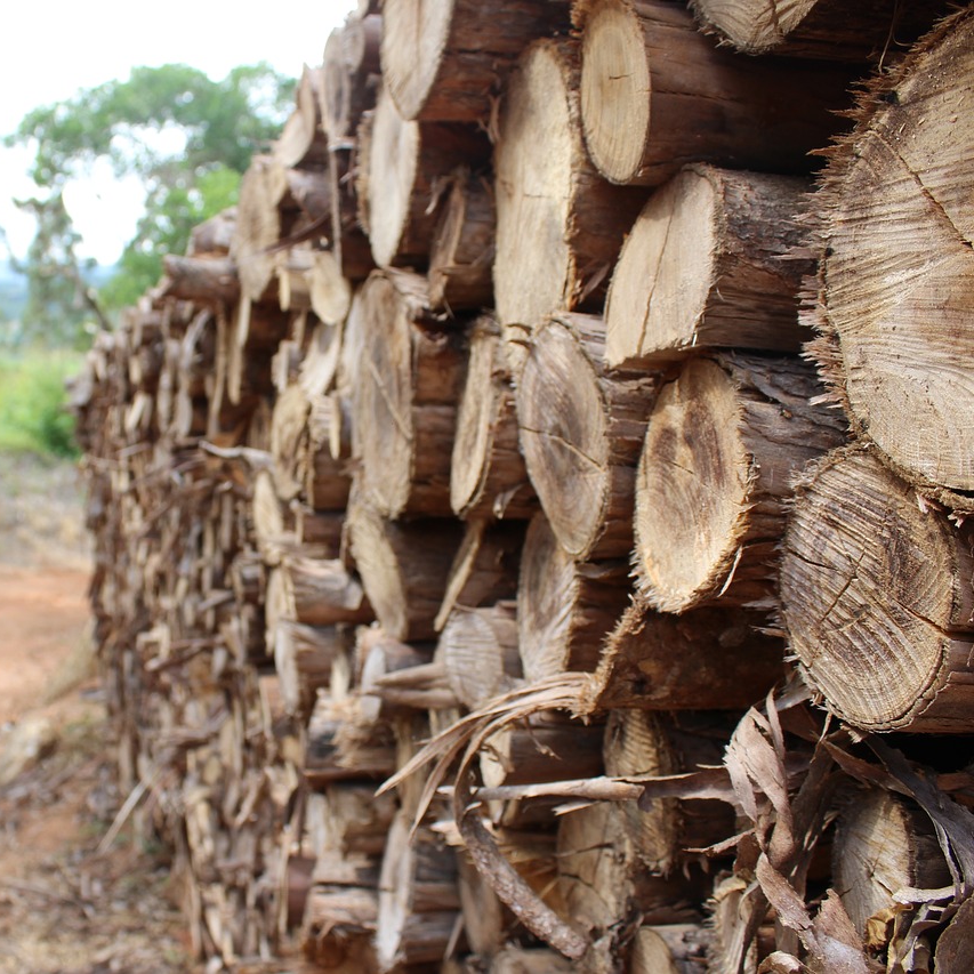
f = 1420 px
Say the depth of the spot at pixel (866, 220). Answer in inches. 36.9 in
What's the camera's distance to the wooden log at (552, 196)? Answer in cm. 105.4 cm
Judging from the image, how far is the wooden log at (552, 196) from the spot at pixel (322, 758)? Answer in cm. 52.7 cm
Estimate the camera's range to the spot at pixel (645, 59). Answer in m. 0.992 m
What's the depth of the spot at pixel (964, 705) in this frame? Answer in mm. 928 mm
